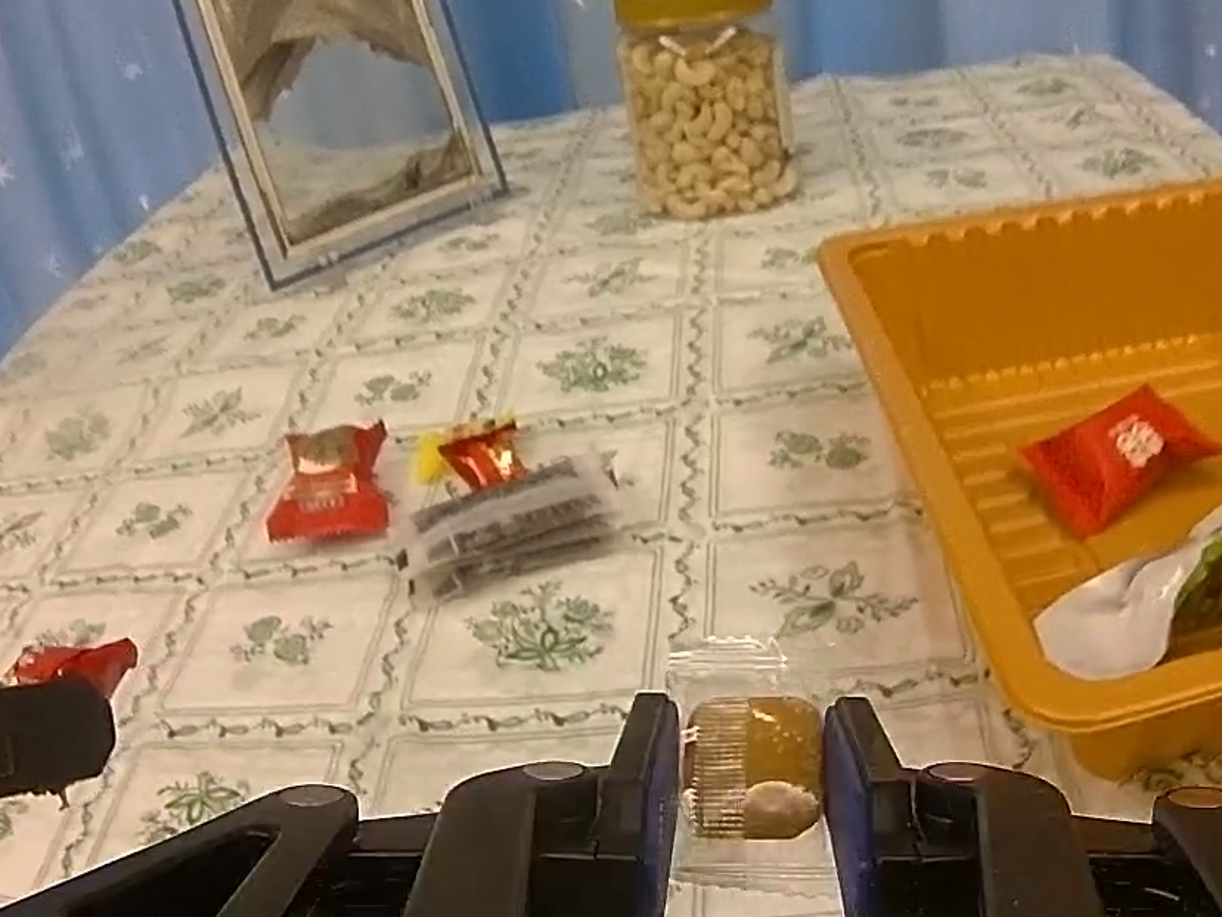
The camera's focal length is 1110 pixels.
I'm curious how wide the red snack packet at (1117, 454) is.
32 mm.
Give the depth of the red snack packet at (1117, 454) relative to the camera.
371 mm.
